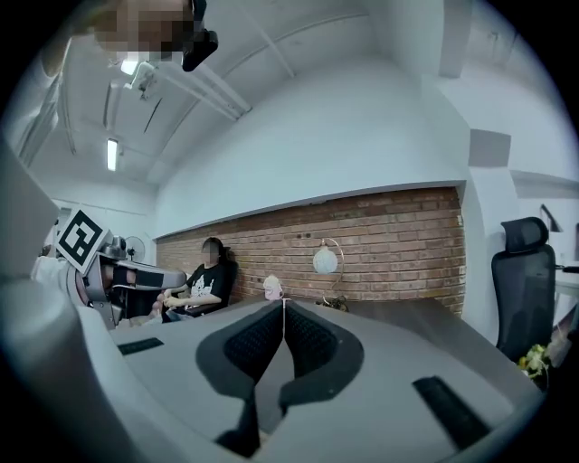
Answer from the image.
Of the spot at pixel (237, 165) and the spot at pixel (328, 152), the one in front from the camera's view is the spot at pixel (328, 152).
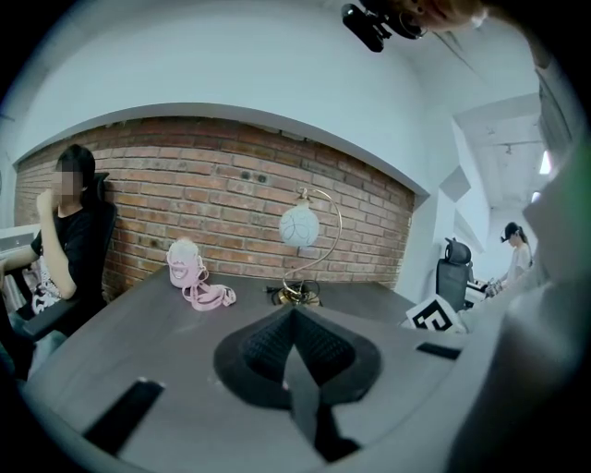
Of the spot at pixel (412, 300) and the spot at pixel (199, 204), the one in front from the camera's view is the spot at pixel (199, 204).
